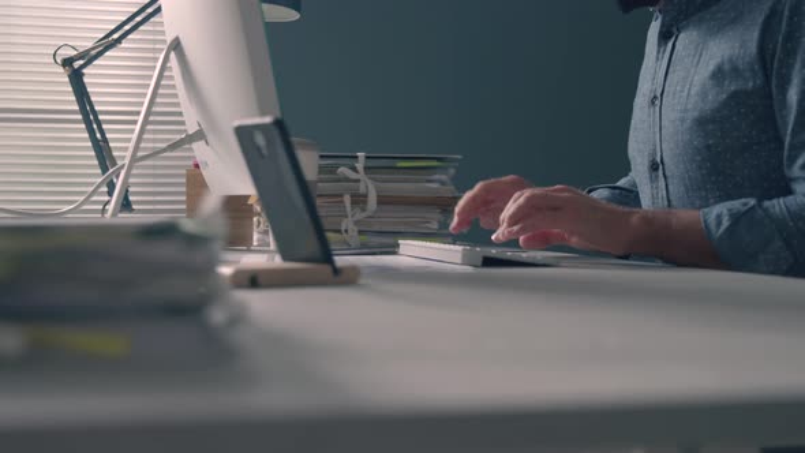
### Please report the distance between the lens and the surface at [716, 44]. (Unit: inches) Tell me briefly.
The camera is separated from the surface at [716, 44] by 68.8in.

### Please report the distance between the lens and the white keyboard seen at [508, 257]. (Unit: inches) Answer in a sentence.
The white keyboard seen at [508, 257] is at a depth of 56.2in.

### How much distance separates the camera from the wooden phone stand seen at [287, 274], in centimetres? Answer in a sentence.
Along the camera's viewing axis, the wooden phone stand seen at [287, 274] is 115.8cm out.

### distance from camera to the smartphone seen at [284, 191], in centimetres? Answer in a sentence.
Looking through the camera, the smartphone seen at [284, 191] is about 115.4cm away.

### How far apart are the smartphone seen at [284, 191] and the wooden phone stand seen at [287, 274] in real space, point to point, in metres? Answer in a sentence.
Measured in 3D, the distance from the smartphone seen at [284, 191] to the wooden phone stand seen at [287, 274] is 0.077m.

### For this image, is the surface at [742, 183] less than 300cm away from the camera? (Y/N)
Y.

